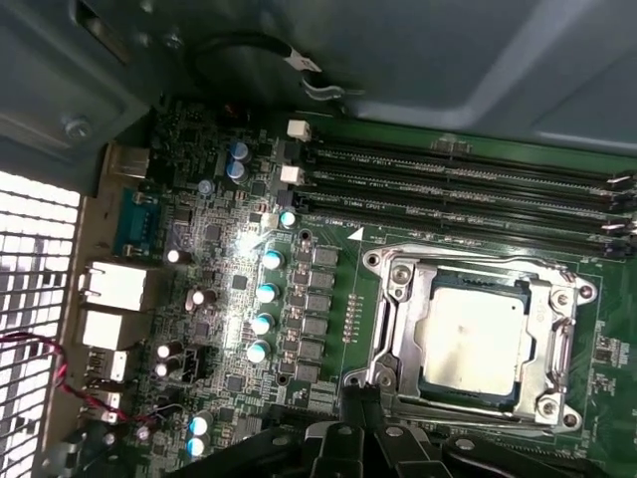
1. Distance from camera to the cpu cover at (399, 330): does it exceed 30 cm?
No
